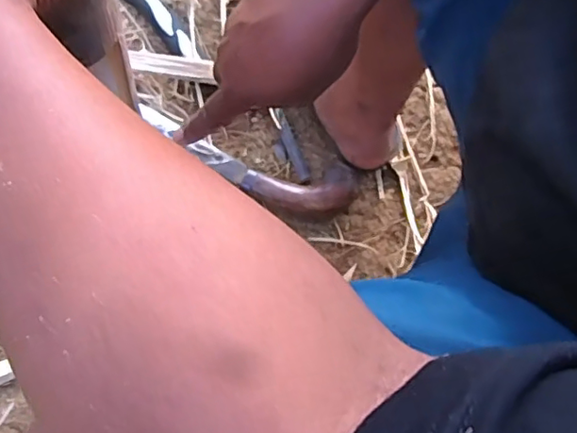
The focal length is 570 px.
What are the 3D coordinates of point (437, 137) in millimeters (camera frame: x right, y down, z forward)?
(188, -102, 775)

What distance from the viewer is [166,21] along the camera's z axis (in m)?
0.759

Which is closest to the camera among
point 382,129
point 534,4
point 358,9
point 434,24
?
point 534,4

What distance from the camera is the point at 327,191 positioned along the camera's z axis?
0.703 m

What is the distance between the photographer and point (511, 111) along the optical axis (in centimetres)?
25.4

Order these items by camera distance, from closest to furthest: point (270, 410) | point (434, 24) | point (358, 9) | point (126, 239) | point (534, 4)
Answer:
point (270, 410) < point (126, 239) < point (534, 4) < point (358, 9) < point (434, 24)

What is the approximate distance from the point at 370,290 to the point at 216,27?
61.2cm

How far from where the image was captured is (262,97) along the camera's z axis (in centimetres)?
38.5

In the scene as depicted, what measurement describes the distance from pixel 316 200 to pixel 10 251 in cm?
56.3

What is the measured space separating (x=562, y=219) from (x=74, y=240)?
18.4cm

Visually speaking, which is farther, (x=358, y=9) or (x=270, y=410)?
(x=358, y=9)

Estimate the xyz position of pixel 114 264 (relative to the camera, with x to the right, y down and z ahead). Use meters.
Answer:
(-0.043, 0.012, 0.134)

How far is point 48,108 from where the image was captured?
16.5 cm

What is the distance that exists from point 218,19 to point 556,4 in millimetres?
623

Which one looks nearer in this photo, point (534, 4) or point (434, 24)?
point (534, 4)

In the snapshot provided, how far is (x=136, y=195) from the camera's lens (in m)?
0.147

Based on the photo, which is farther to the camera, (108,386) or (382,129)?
(382,129)

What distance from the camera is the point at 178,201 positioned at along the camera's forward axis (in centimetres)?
14.8

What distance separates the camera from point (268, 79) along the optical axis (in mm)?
368

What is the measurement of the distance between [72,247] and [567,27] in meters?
0.207

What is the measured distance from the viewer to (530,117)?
24.4 centimetres

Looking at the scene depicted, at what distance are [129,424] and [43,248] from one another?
52 mm

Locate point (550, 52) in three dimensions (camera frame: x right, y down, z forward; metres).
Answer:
(0.102, -0.065, 0.245)
